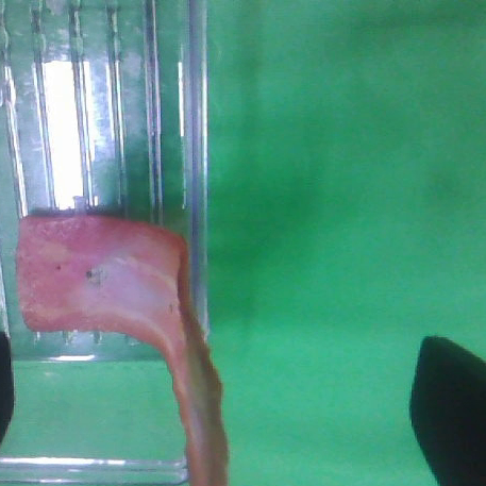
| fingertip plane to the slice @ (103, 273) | 5.9 centimeters. |
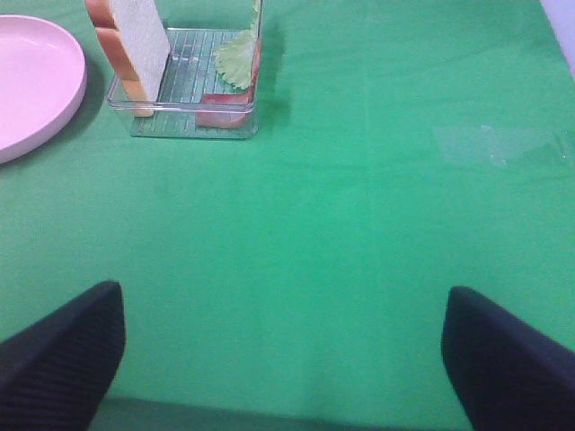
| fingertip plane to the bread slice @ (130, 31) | 32.6 centimeters. |
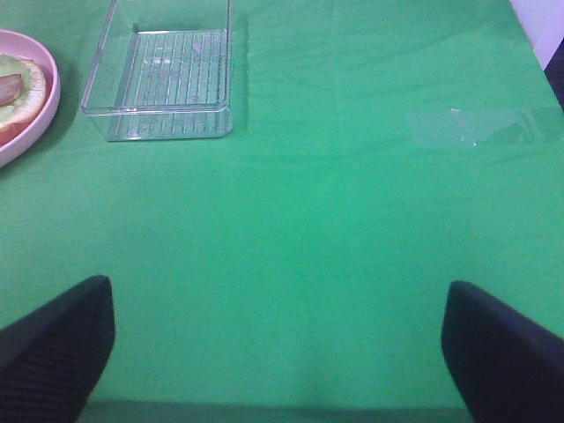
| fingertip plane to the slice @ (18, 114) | 32.7 centimeters. |
